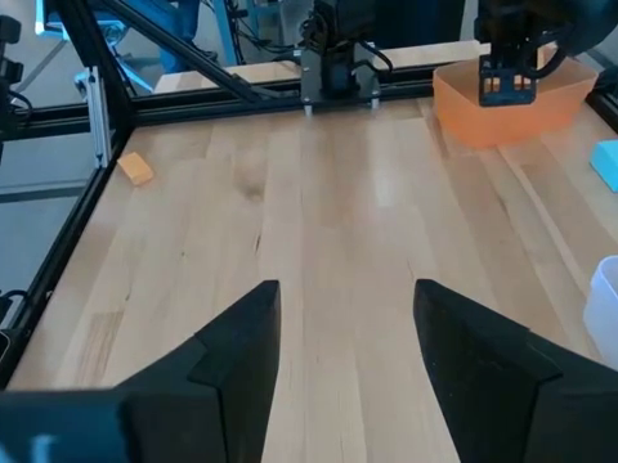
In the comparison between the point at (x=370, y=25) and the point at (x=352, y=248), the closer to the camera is the point at (x=352, y=248).
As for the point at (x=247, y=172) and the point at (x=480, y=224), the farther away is the point at (x=247, y=172).
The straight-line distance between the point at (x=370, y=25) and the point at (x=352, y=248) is 359 millimeters.
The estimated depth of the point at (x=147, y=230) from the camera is 521 millimeters.
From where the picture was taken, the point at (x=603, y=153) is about 497 millimeters away.
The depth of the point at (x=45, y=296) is 470 millimeters.
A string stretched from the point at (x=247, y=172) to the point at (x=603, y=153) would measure 447 millimeters.
